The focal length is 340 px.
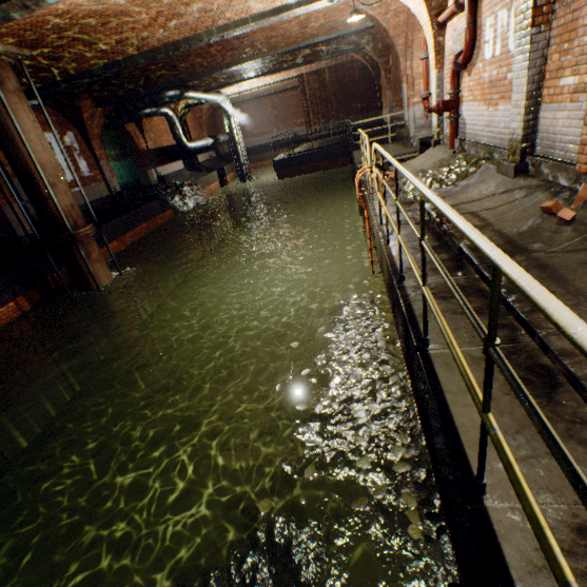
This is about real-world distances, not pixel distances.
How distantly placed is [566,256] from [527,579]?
117 inches

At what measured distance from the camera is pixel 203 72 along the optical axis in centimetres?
1378

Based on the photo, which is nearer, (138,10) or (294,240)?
(138,10)

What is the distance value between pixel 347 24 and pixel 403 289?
1289 centimetres

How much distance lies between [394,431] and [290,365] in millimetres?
4878

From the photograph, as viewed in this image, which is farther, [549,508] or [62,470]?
[62,470]

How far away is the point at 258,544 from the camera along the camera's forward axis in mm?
6555

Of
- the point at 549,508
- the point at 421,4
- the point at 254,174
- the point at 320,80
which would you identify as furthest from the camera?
the point at 254,174

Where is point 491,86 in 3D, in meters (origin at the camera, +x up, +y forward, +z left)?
(3.70, 6.30, -3.54)

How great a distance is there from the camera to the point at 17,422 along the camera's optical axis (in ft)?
28.5

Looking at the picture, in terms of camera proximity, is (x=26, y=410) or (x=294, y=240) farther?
(x=294, y=240)

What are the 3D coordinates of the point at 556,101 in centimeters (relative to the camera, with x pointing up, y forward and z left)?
(244, 450, -335)

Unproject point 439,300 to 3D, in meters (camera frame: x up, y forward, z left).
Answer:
(-0.08, 3.43, -1.46)

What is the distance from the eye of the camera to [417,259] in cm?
439

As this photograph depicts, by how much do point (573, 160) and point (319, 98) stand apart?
21275 mm

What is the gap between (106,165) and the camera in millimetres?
16431

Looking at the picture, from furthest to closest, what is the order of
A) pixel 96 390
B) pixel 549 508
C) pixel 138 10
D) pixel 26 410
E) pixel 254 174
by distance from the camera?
pixel 254 174 → pixel 96 390 → pixel 26 410 → pixel 138 10 → pixel 549 508

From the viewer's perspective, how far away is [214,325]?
14.9 m

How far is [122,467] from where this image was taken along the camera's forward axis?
8.78 meters

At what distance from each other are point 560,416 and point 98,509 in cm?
960

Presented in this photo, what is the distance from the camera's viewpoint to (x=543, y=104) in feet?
15.7

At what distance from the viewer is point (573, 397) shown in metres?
2.15

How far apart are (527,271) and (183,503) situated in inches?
328
